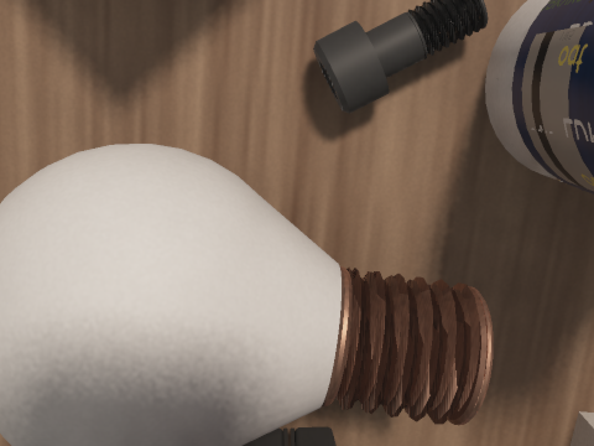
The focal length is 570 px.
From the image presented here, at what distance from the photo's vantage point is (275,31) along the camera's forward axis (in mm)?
119

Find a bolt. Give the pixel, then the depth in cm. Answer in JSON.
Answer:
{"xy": [391, 47], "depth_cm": 10.8}

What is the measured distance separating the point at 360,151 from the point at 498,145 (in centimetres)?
3.0

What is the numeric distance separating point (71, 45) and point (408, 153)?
7.5 centimetres

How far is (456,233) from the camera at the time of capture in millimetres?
130

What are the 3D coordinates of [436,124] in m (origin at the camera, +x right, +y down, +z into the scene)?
(0.030, -0.021, 0.124)

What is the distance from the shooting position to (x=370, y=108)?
0.403 ft

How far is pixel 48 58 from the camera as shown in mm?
119

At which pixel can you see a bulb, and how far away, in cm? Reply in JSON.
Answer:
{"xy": [192, 314], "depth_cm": 7.7}

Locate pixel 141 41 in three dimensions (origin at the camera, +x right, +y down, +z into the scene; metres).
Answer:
(-0.032, -0.038, 0.118)

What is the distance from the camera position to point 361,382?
9.8 cm

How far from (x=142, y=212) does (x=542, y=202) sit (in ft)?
0.299

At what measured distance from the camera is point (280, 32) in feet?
0.389

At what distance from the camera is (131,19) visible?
0.117 m

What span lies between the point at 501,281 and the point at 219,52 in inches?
3.21

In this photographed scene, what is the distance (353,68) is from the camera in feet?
0.347
